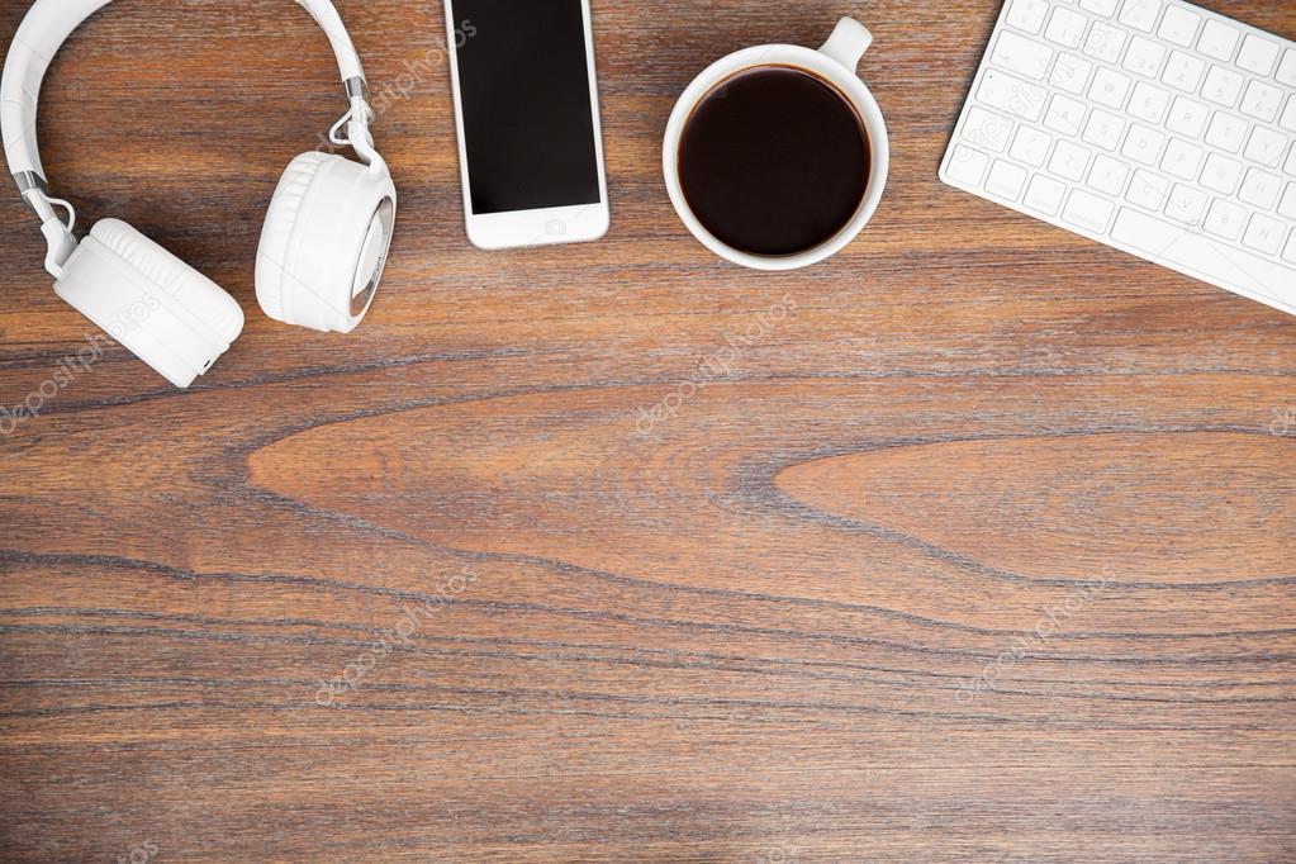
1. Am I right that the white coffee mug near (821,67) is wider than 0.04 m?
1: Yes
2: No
1: Yes
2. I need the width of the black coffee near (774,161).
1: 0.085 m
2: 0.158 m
1: 0.085 m
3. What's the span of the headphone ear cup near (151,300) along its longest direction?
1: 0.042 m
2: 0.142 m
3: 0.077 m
3: 0.077 m
